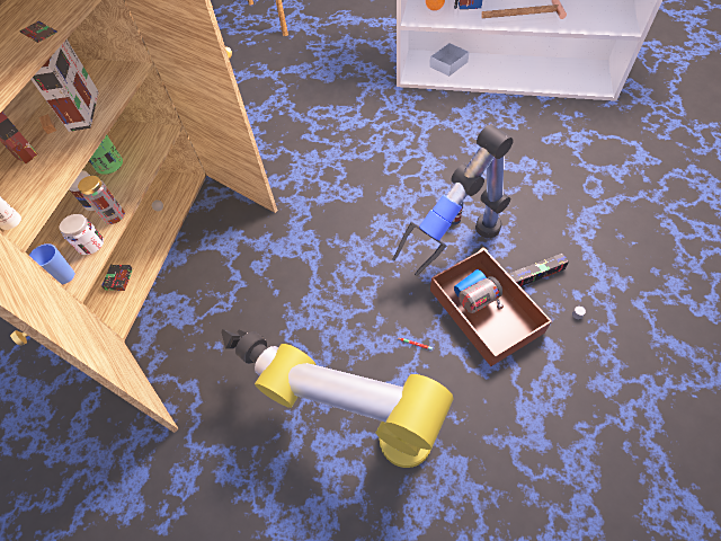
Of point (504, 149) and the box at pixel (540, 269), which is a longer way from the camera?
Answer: the box at pixel (540, 269)
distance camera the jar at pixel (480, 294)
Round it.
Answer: 1.4 m
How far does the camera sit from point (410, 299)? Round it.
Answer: 1.5 m
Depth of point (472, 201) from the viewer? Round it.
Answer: 1.7 m
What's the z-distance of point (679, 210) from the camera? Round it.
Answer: 1.6 m
